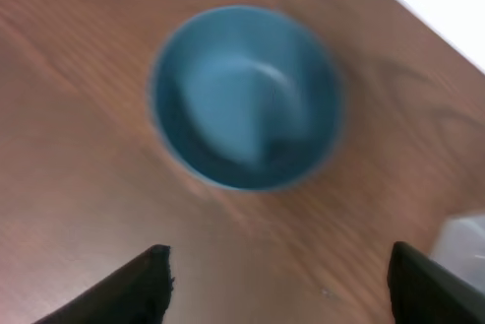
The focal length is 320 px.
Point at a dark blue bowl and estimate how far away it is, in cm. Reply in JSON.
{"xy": [245, 94], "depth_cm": 34.3}
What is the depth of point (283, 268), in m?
0.313
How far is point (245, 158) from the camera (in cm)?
32.8
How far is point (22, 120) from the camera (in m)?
0.291
